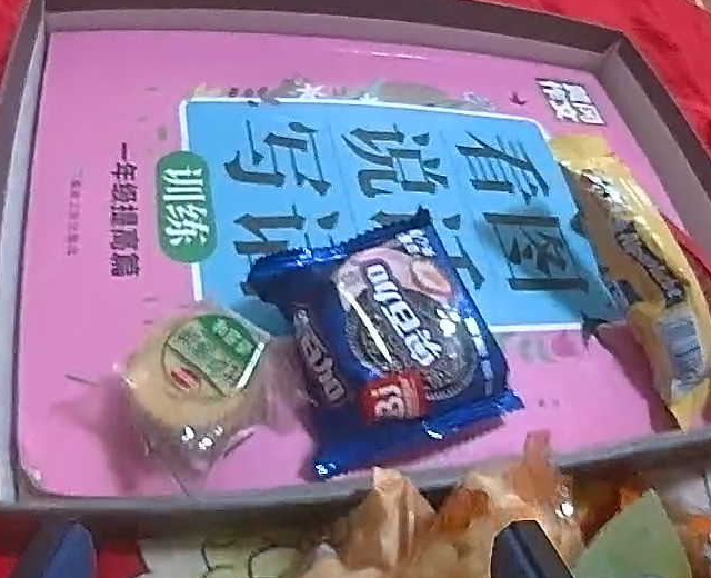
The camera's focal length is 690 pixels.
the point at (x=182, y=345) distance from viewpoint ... 181mm.
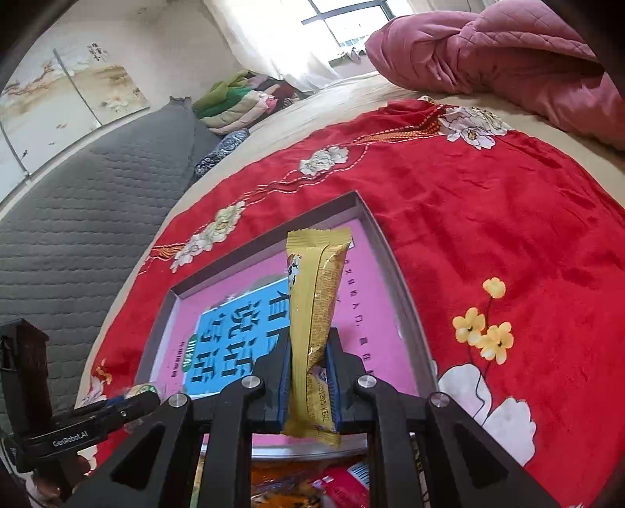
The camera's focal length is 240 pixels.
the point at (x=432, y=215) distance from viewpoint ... 189mm.
